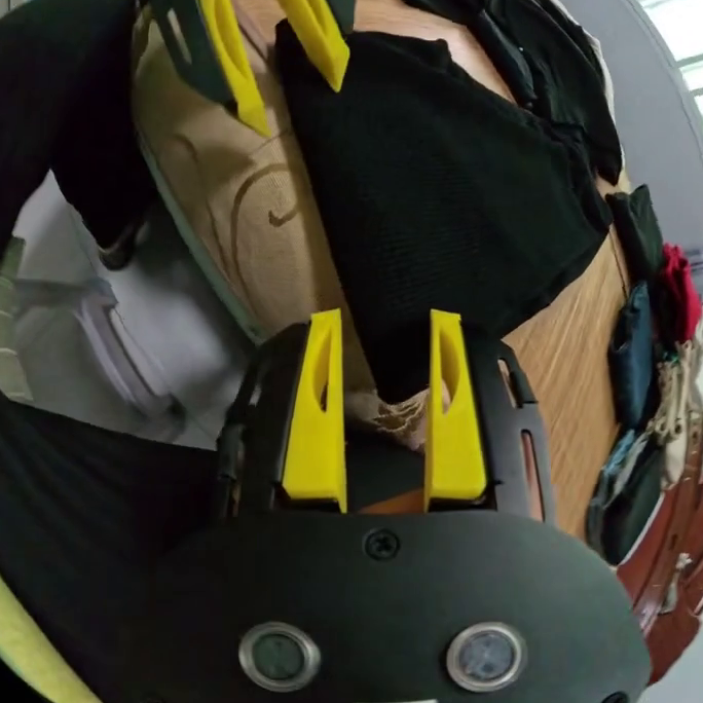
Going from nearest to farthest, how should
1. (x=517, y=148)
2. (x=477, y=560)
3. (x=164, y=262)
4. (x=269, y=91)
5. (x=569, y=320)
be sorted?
(x=477, y=560)
(x=269, y=91)
(x=517, y=148)
(x=569, y=320)
(x=164, y=262)

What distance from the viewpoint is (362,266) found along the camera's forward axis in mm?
201

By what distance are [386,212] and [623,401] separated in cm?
86.0

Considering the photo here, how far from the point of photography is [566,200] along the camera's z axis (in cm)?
36.1

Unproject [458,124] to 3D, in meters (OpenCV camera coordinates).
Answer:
(0.112, -0.249, 0.239)

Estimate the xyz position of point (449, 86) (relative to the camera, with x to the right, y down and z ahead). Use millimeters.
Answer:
(100, -293, 220)

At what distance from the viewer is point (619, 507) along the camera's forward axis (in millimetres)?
459

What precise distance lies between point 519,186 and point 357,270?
0.279 m

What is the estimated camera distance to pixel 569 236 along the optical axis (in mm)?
336

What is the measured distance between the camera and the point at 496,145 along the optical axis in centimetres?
27.5

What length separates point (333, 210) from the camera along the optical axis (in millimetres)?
198

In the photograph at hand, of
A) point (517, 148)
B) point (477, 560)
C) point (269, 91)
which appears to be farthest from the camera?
point (517, 148)

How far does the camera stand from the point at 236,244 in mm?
240

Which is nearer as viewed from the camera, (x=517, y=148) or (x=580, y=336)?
(x=517, y=148)

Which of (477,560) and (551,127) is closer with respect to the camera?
(477,560)

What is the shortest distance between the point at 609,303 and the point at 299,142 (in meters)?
0.832

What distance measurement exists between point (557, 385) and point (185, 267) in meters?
0.921

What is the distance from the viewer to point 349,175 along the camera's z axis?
0.624 feet

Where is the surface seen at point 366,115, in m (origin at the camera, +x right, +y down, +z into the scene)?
(0.007, -0.197, 0.191)

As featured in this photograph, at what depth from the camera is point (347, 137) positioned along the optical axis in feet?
0.612

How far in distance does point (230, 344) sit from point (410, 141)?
2.381 ft

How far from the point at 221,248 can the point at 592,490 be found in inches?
37.32

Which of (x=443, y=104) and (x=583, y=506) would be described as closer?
(x=443, y=104)
